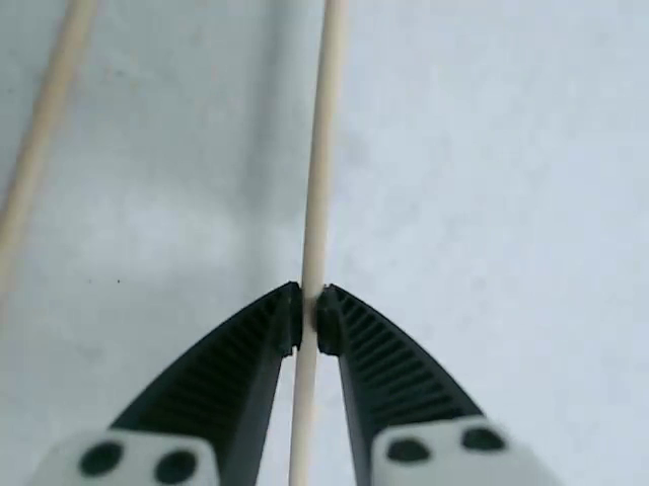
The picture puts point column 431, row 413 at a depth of 87 mm.
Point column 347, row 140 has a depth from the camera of 154 mm.
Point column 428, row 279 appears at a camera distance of 172 mm.
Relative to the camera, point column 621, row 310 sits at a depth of 177 mm.
